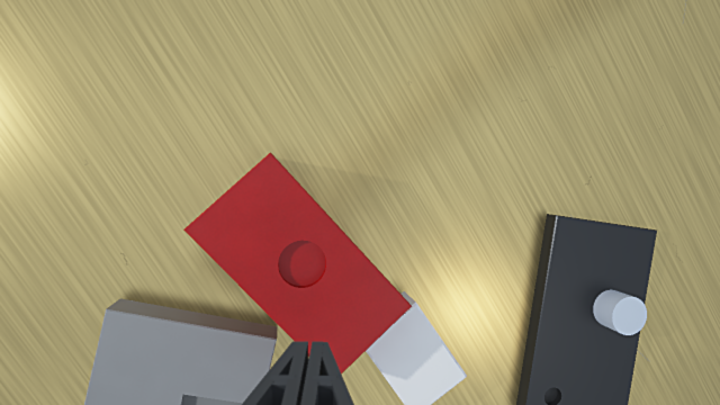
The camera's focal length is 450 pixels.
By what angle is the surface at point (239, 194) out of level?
0°
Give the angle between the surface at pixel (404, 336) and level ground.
0°
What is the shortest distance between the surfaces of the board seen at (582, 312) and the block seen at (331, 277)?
3.2 inches
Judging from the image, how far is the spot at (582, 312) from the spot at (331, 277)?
5.7 inches
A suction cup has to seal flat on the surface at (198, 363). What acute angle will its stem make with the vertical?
0°
